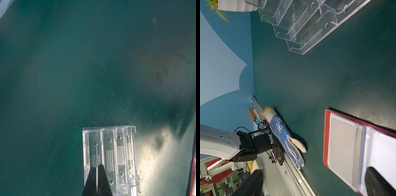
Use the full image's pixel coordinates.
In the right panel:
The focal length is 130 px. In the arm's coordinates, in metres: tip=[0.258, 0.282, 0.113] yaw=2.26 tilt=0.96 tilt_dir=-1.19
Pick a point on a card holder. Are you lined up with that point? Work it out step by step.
Card holder: pixel (391, 155)
Where the gripper would land if lowered vertically: (378, 142)
Offset right in the image ≈ 0.016 m
Offset up in the image ≈ -0.008 m
Image right, in the arm's axes = (cos(yaw), sin(yaw)) = (cos(2.26), sin(2.26)) = (-0.636, 0.772)
Image up, in the arm's axes = (-sin(yaw), cos(yaw)) = (-0.772, -0.636)
Move = offset right × image right + offset up × image up = 0.016 × (-0.636, 0.772) + (-0.008) × (-0.772, -0.636) = (-0.004, 0.017) m
Goal = tip + move = (0.258, 0.282) + (-0.004, 0.017) = (0.254, 0.299) m
Distance to move = √((-0.004)² + 0.017²) = 0.017 m
Lined up (within 0.02 m)? 0.017 < 0.02, so yes
